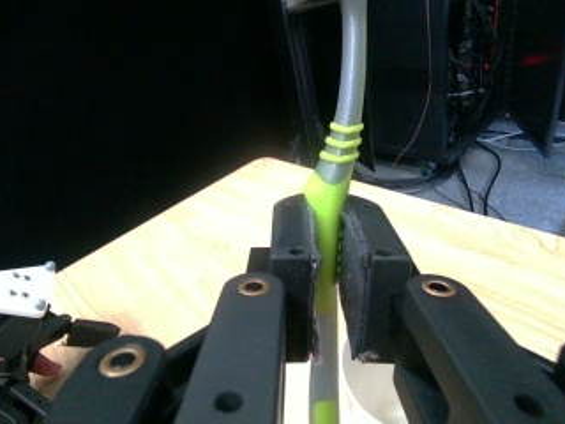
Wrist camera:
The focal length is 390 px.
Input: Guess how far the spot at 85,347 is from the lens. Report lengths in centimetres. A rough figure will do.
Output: ~33 centimetres
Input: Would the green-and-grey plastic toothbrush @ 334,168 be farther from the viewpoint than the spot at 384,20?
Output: no
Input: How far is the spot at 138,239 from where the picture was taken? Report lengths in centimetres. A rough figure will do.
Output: ~51 centimetres
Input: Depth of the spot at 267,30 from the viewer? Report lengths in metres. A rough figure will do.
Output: ~1.34 metres
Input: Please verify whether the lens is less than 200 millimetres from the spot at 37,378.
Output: no
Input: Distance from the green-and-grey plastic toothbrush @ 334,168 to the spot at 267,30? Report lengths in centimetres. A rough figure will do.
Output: ~140 centimetres
